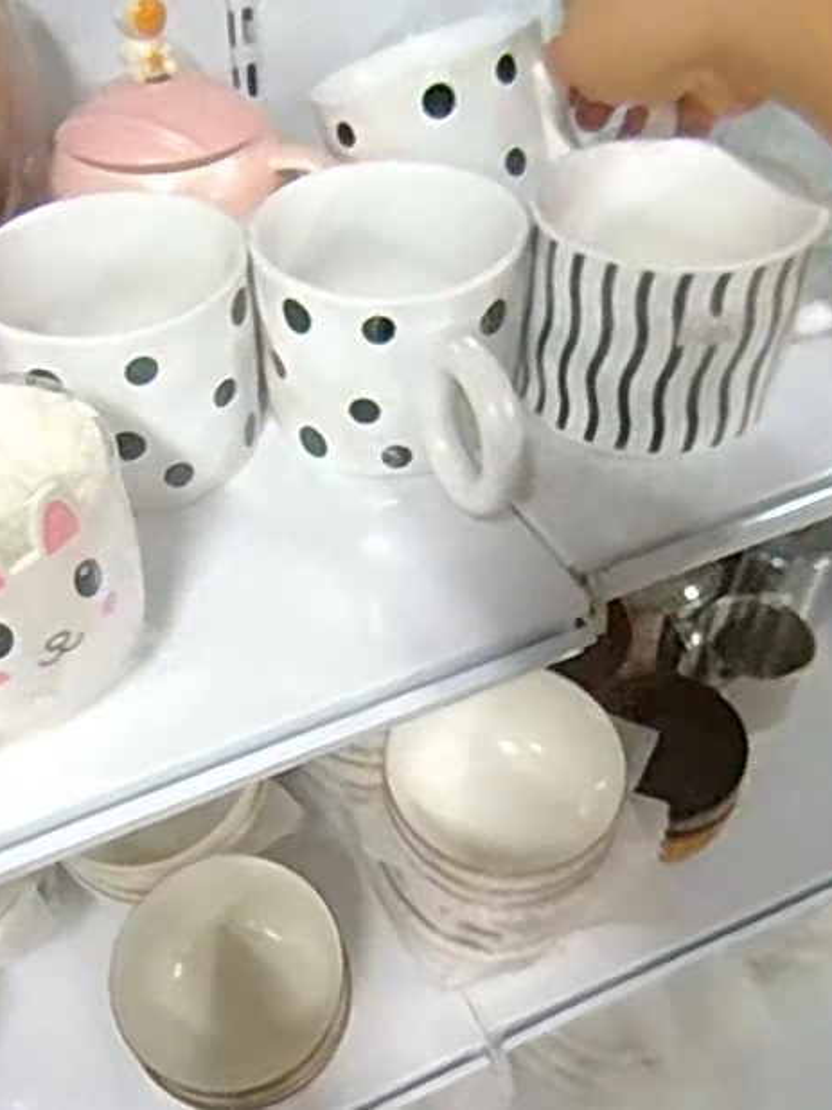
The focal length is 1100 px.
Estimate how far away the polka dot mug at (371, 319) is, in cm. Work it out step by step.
Edge pixels: (461, 169), (461, 510)
True size ≈ 12.4 cm
Apparent size = 510 − 169 = 341 px
Distance = focal length × true size ÷ apparent size = 1100 × 12.4 ÷ 341 = 40.0 cm
